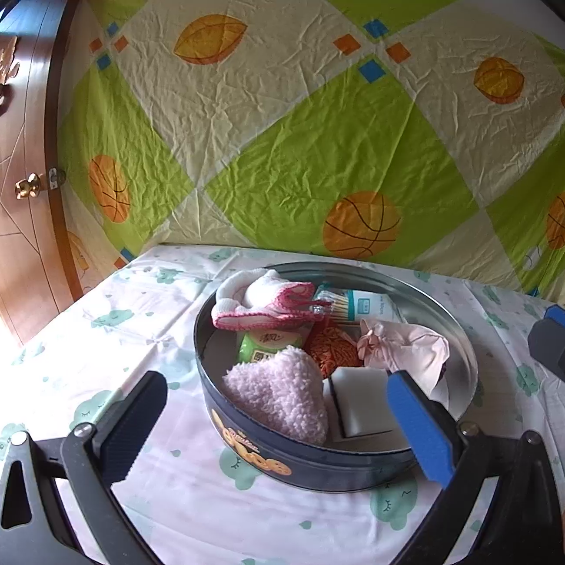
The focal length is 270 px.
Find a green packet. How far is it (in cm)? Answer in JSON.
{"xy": [266, 343], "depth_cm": 22.5}
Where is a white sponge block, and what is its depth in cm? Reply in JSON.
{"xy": [362, 404], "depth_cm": 17.2}
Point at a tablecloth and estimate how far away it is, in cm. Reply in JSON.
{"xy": [131, 313], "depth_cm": 33.9}
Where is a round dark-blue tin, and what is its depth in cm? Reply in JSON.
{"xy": [240, 439], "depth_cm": 16.1}
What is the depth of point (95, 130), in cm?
41.2
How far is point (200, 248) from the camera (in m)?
0.553
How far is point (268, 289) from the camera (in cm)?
25.1
